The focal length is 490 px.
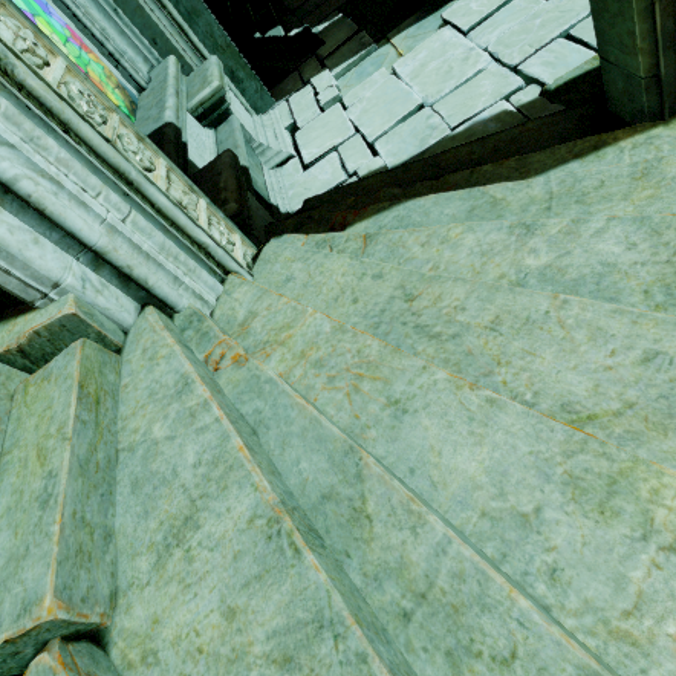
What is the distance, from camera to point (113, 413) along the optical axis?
2.33 meters

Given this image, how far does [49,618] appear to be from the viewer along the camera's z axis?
1581 millimetres

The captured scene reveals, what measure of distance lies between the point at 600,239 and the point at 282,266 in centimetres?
188

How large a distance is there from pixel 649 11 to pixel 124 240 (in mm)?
3103

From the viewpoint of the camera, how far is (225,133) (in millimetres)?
5528

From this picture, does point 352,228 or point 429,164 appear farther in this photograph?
point 429,164

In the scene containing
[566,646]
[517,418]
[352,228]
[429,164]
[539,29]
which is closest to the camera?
[566,646]

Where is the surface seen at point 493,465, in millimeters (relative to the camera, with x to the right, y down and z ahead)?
(544, 450, 1849)

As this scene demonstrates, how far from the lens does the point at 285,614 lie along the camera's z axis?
1469 millimetres

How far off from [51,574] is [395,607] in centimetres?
116

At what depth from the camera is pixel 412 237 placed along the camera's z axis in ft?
10.0

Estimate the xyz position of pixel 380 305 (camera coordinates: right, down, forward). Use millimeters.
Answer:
(221, -191, 2746)

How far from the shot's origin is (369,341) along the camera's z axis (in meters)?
2.40

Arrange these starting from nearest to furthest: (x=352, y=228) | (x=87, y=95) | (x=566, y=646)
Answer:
(x=566, y=646), (x=87, y=95), (x=352, y=228)

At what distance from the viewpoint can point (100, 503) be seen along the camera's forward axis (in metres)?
1.97

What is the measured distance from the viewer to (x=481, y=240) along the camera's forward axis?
2.77 m

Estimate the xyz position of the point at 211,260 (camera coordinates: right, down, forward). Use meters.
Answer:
(-0.86, -0.53, 3.20)

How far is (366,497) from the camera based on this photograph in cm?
175

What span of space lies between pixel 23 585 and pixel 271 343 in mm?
1527

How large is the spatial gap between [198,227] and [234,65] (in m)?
4.66

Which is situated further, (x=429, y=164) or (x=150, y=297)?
(x=429, y=164)

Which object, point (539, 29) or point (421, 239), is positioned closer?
point (421, 239)

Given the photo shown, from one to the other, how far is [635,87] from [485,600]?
3197 mm
